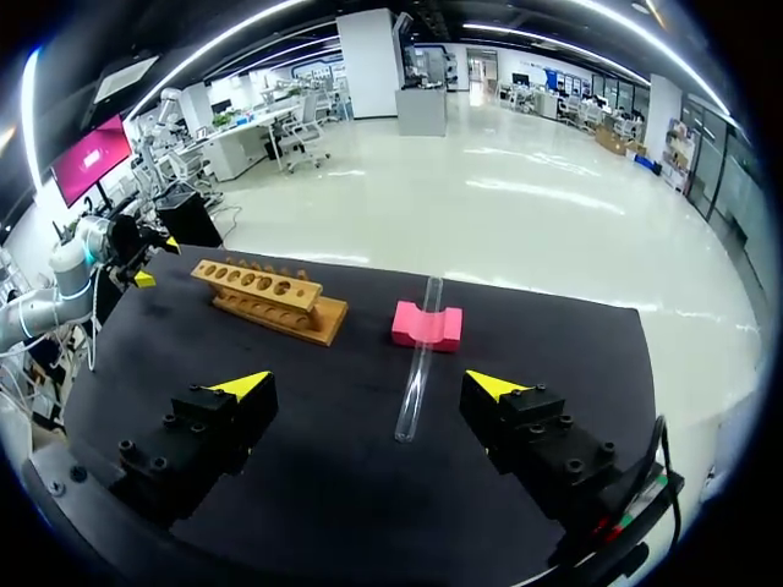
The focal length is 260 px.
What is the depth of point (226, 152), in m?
2.88
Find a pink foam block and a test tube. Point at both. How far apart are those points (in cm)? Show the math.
Pink foam block: at (438, 329), depth ≈ 29.4 cm
Test tube: at (422, 354), depth ≈ 30.3 cm
Offset across the image ≈ 3.6 cm
Depth offset = 30.3 − 29.4 = 0.9 cm
Total distance = √(offset across the image² + depth offset²) = √(3.6² + 0.9²) = 3.7 cm
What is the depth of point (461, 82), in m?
4.25
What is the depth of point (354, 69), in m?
3.50
